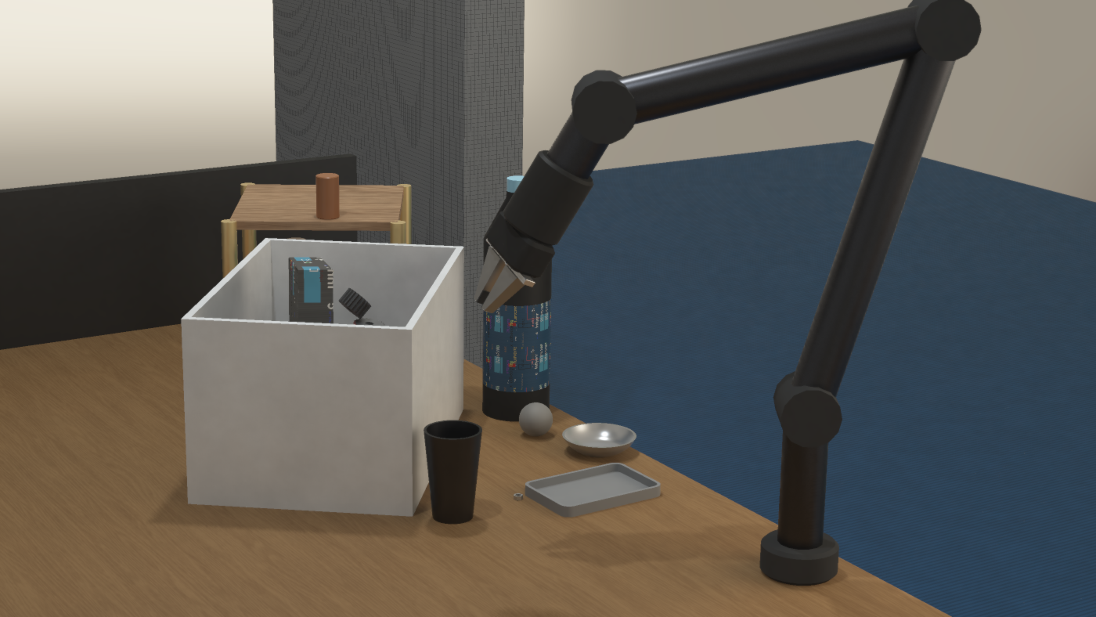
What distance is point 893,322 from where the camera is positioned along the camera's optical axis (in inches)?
232.82

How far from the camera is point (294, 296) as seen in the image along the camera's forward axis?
7.522 ft

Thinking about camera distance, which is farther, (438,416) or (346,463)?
(438,416)

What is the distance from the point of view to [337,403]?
221.2cm

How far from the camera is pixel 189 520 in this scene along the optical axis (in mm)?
2218

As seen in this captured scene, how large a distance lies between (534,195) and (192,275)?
44.12 inches

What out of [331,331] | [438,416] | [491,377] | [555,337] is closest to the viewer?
[331,331]

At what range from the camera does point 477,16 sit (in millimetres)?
3664

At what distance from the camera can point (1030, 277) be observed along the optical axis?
21.130ft

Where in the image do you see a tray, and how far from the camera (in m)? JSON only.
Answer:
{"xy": [592, 489], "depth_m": 2.320}

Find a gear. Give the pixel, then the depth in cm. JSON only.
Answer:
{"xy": [355, 303], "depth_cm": 246.3}

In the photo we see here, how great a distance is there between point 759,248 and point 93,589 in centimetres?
489.5

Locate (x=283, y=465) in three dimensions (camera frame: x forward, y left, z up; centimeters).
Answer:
(223.9, 29.9, -17.7)

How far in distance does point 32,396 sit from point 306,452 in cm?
57.0

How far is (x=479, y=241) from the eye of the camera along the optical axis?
3786mm

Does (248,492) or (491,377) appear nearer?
(248,492)

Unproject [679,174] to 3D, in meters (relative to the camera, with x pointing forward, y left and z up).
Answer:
(7.897, -0.522, 0.532)

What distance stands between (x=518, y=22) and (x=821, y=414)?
6.042 feet

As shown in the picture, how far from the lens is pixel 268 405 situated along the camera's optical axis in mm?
2221
